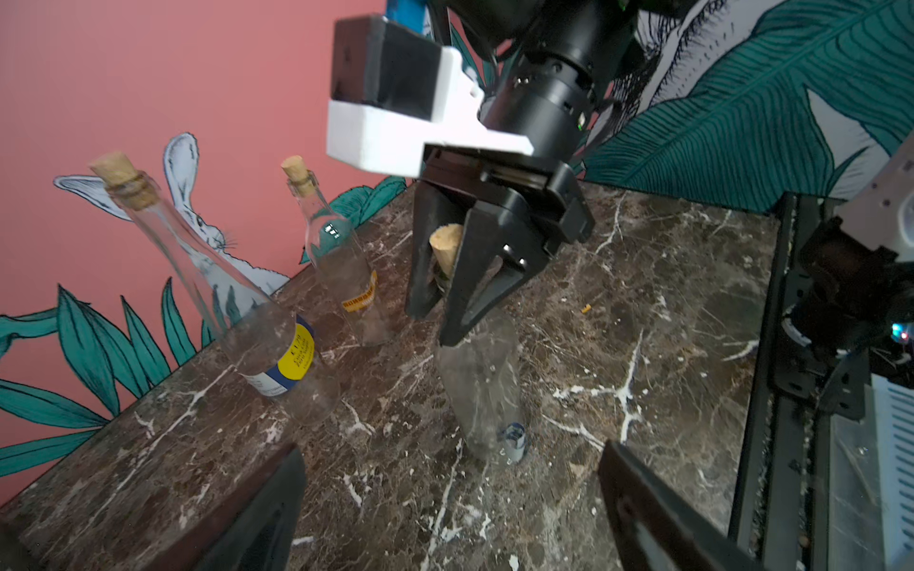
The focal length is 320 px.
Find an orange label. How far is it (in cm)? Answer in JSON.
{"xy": [360, 302], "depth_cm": 43.2}
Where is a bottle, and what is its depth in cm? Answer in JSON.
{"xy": [347, 276], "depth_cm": 40.6}
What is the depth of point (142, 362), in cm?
52.3
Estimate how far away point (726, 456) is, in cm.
32.6
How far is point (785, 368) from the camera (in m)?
0.364
